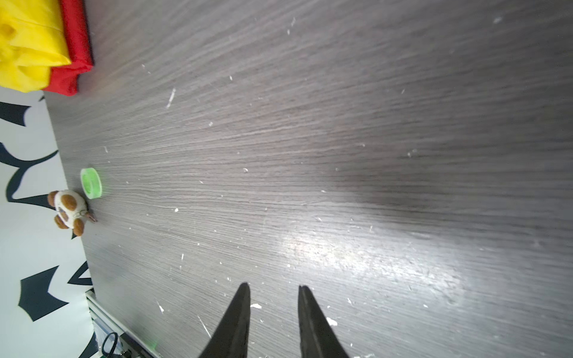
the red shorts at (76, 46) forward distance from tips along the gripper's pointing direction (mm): 248
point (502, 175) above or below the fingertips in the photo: above
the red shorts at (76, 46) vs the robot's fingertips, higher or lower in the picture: higher
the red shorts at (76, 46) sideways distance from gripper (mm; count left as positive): +253
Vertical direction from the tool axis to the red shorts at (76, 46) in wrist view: up
